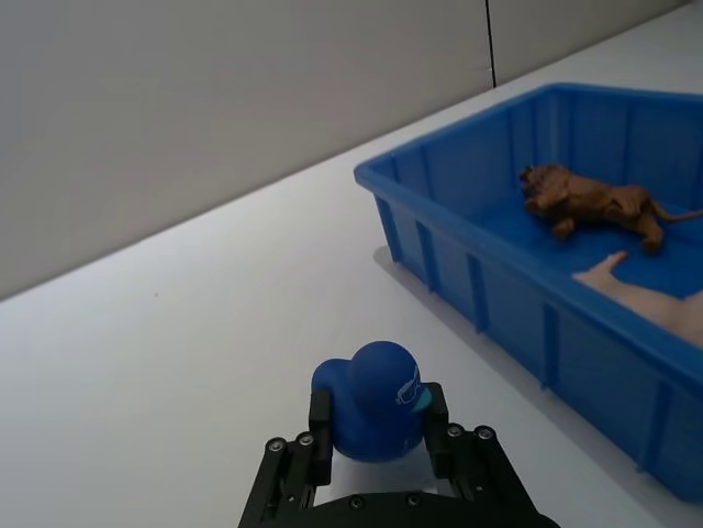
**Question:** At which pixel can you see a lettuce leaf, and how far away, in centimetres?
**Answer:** The camera can't see the lettuce leaf from here.

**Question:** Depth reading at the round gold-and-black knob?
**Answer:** No round gold-and-black knob in view, so I can't say.

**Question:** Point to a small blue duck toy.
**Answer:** (x=372, y=399)

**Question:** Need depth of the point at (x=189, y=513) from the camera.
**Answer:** Approximately 18.5 cm

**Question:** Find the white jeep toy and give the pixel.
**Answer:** I don't see any white jeep toy in this image.

